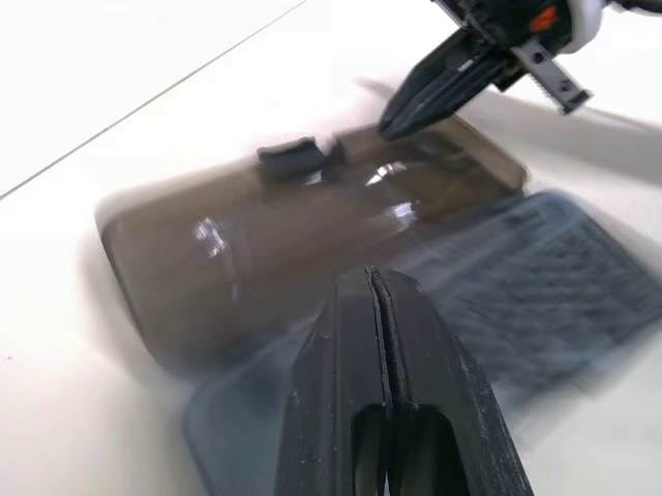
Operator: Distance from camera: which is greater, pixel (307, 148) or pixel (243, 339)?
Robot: Pixel (307, 148).
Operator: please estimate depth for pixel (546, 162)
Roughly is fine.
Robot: 24 cm.
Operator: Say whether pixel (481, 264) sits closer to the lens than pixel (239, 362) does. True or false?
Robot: False.
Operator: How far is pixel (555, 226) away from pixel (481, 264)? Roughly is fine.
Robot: 5 cm.
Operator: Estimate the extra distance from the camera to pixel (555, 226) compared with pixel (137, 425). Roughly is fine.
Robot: 7 cm.
